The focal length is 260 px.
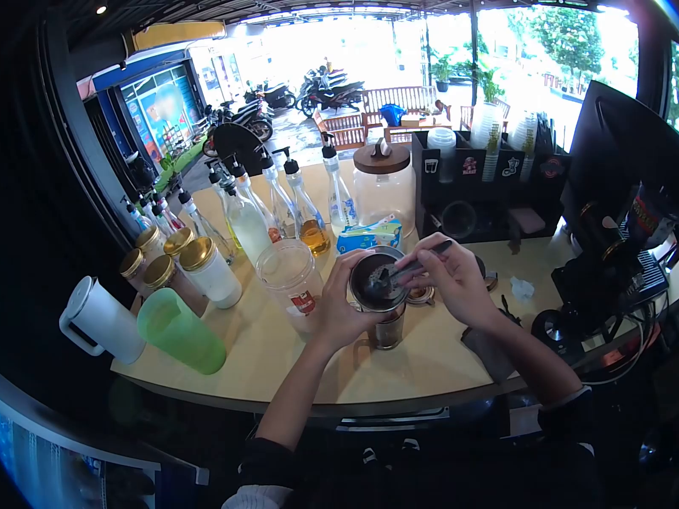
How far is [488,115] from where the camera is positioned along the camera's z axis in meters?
0.432

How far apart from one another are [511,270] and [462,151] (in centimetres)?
30.2

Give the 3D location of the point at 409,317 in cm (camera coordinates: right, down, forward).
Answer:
(13.6, 12.2, 48.7)

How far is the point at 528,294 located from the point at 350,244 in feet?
1.372

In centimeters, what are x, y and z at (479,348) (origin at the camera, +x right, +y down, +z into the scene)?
(25.6, 17.2, 40.6)

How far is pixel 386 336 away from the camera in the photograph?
0.436m

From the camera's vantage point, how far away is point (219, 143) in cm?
118.1

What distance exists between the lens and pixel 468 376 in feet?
1.282

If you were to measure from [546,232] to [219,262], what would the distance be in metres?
0.821

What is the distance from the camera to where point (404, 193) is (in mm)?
690

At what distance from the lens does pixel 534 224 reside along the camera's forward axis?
0.530m

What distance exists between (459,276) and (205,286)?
51.0cm

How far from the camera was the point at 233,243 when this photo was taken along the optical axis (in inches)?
28.32

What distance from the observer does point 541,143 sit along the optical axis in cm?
43.1

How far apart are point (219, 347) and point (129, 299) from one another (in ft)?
1.446

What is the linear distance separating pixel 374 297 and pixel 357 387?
190mm

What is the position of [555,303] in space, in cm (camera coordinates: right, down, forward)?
(48.2, 10.7, 42.9)

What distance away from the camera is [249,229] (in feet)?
1.779
